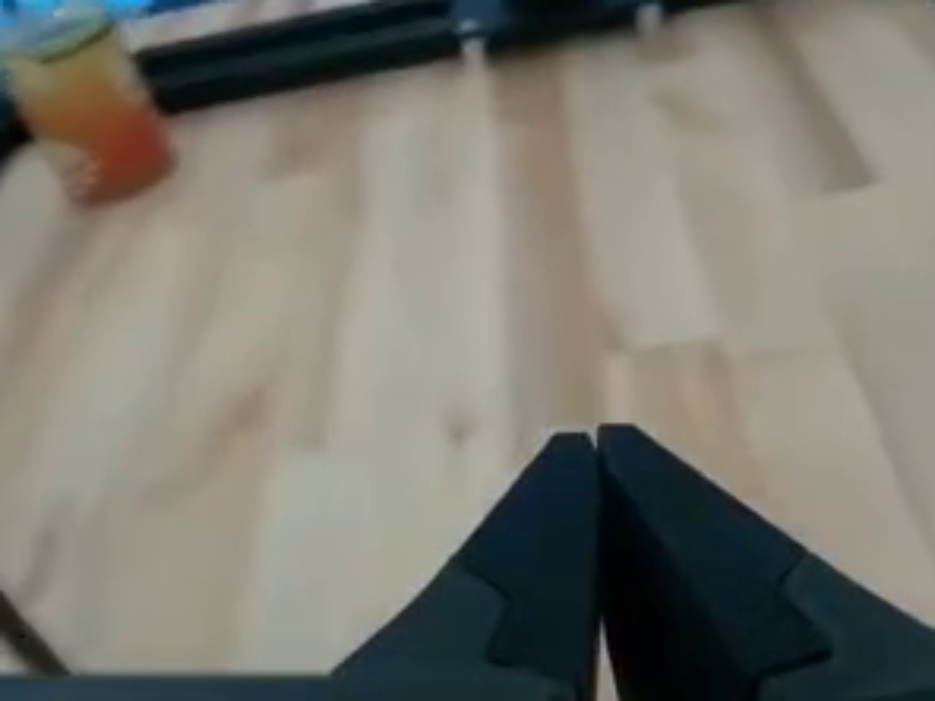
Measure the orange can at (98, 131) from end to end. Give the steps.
Actual span ≈ 10.4 cm
Opposite edges: (41, 17), (130, 195)
Span in pixels = √((130 - 41)² + (195 - 17)²) = 199 px
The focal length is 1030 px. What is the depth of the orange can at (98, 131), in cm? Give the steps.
Depth = focal length · actual span / span in pixels = 1030 · 10.4 / 199 = 53.8 cm
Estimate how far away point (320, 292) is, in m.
0.47
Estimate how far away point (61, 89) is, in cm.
53.3
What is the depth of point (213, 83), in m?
0.65
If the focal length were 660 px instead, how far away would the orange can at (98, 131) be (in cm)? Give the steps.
Depth = focal length · actual span / span in pixels = 660 · 10.4 / 199 = 34.5 cm
